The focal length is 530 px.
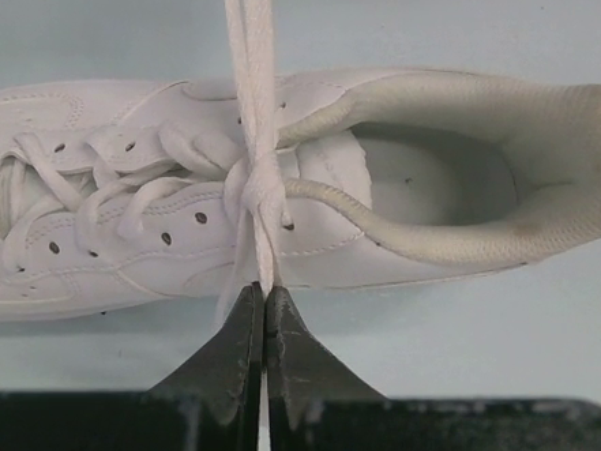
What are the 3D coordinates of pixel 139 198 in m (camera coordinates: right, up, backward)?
(-0.046, 0.008, -0.151)

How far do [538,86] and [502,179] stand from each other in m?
0.052

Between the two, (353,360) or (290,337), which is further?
(353,360)

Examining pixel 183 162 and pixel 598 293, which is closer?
pixel 183 162

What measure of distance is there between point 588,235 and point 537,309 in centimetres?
12.4

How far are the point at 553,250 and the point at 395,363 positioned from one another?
0.367ft

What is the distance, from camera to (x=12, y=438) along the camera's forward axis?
0.104 ft

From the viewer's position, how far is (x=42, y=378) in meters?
0.228

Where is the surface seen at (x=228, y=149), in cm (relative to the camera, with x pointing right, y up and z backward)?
(-2.1, 2.2, -15.3)

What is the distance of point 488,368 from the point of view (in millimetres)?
268

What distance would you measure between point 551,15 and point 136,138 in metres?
0.239

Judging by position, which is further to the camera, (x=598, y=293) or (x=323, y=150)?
(x=598, y=293)

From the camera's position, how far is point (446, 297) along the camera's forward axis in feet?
0.876

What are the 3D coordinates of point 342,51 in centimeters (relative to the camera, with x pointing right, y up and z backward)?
(2.1, 8.7, -26.8)

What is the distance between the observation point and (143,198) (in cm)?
15.0

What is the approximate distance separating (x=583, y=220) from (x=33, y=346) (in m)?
0.221

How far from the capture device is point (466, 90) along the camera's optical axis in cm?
18.1

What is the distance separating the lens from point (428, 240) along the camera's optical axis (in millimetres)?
168

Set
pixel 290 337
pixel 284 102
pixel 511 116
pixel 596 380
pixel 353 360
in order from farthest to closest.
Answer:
pixel 596 380 > pixel 353 360 > pixel 511 116 > pixel 284 102 > pixel 290 337

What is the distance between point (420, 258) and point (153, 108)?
103 mm

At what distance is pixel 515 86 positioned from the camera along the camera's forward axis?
0.582 feet

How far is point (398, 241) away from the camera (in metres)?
0.160

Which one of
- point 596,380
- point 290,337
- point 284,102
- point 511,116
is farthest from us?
point 596,380
